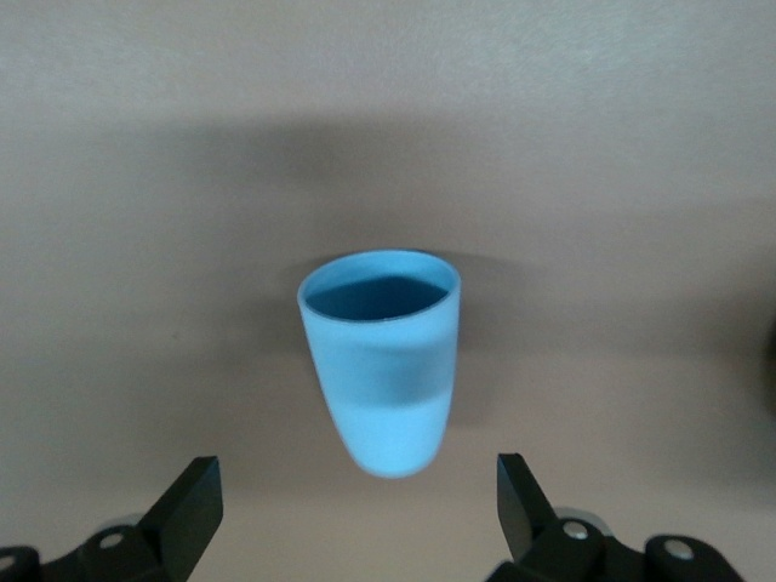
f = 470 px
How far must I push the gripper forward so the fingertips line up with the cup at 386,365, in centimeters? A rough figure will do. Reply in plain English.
Along the gripper's pointing direction, the cup at 386,365 lies ahead of the fingertips by 5 centimetres.

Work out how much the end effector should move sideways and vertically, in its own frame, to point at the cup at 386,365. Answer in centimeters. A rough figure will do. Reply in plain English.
The in-plane displacement from the gripper axis to the cup at 386,365 amounts to 1 centimetre right and 2 centimetres up.

